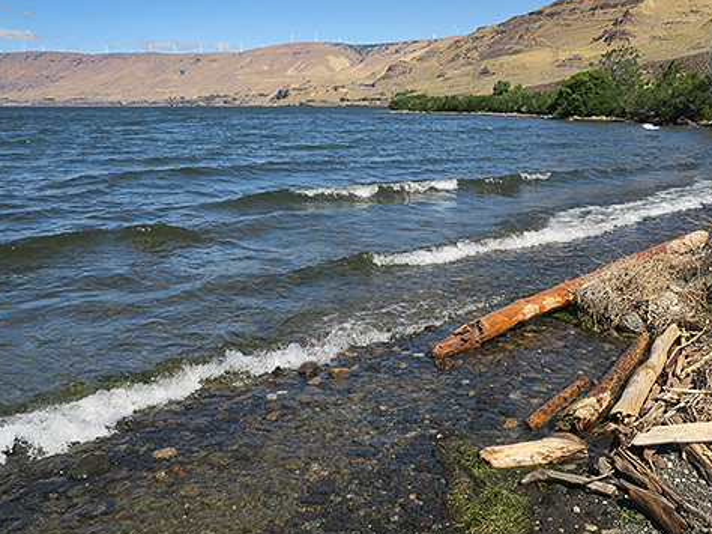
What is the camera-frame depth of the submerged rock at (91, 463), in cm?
444.9
